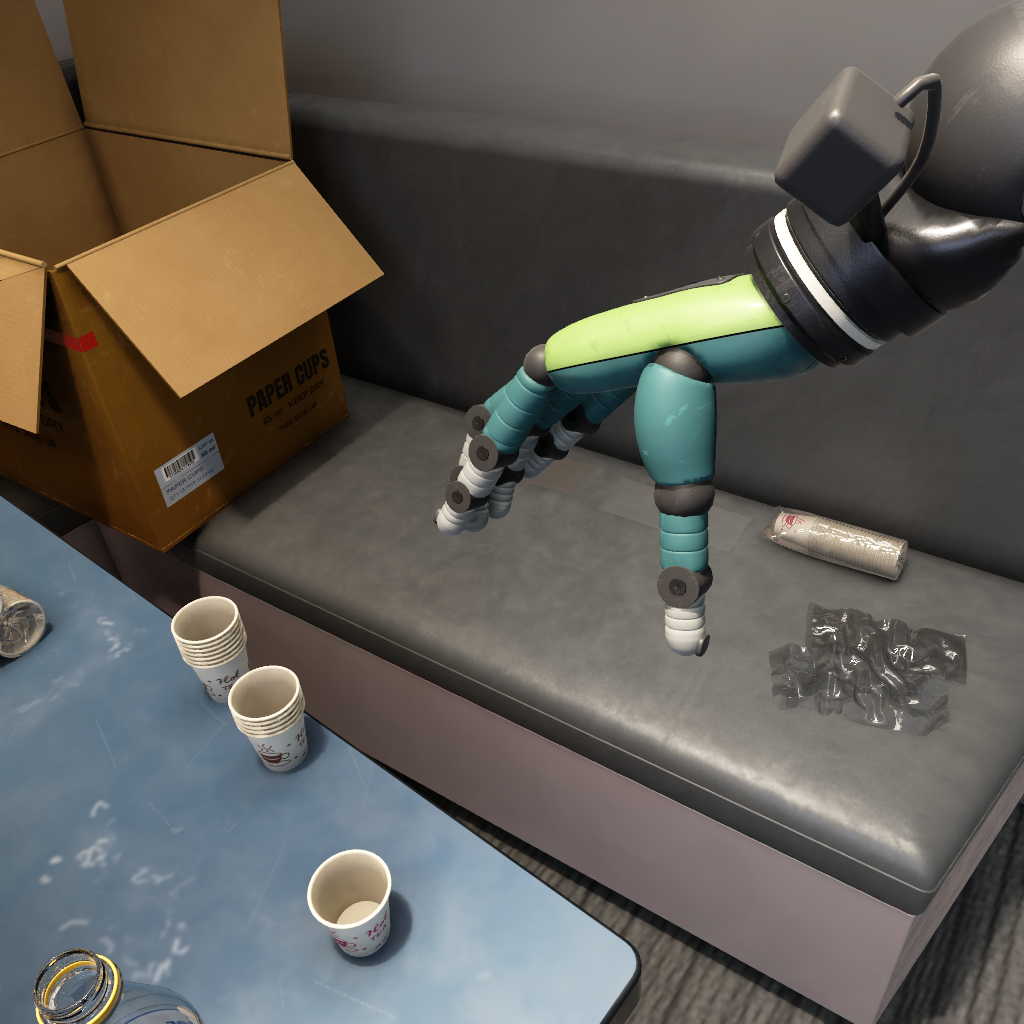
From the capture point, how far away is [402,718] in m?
1.383

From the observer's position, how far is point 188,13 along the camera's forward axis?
4.480 feet

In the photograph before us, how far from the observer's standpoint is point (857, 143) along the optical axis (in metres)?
0.208

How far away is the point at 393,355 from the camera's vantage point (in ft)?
5.592

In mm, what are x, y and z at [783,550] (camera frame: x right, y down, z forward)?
(378, 54, 1294)

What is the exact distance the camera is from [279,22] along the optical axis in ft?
4.203

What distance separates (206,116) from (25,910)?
120.2 centimetres

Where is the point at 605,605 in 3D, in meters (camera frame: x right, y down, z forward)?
(0.124, 0.124, 1.233)

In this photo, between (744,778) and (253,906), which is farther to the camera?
(744,778)

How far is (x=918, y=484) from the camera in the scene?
125.2 centimetres

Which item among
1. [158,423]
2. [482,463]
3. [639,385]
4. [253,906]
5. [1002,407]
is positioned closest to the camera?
[639,385]

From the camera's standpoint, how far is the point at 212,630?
0.748 metres

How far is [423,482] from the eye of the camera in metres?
1.478

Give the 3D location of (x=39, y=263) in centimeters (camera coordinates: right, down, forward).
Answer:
(-56.0, -29.4, 110.0)

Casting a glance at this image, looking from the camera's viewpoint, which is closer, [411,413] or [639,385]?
[639,385]

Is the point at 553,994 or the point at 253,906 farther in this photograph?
the point at 253,906

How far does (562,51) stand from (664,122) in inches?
8.99

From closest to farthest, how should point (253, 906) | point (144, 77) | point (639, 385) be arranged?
1. point (639, 385)
2. point (253, 906)
3. point (144, 77)

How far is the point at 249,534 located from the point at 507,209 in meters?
0.623

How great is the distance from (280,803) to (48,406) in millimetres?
889

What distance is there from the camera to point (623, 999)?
0.551 meters

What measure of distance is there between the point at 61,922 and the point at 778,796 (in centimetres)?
70.5

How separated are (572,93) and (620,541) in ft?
2.754
